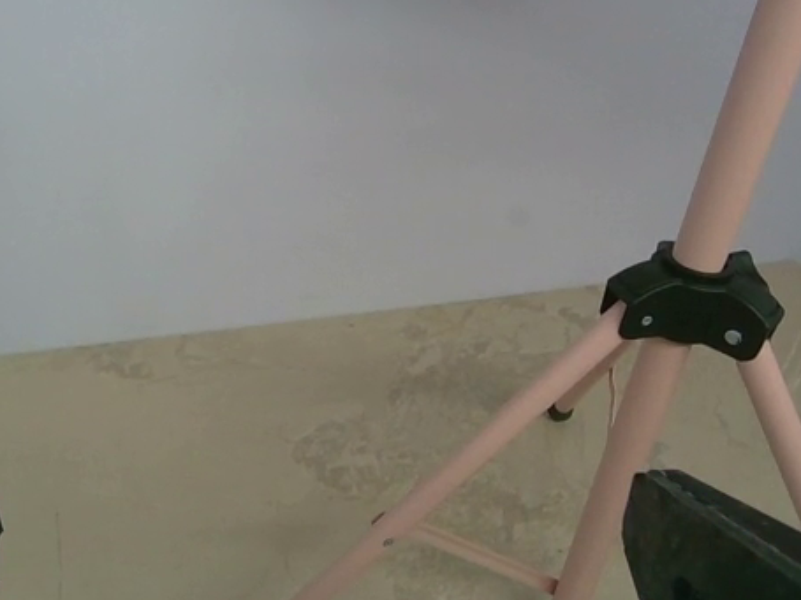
If the joint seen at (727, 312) is the target, which direction of camera turn would correct the aim, right or left? Return JSON.
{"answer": "right"}

To approach the joint from its side facing toward the gripper, should you come in from the right or left, in the camera's view? Return JSON.
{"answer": "left"}

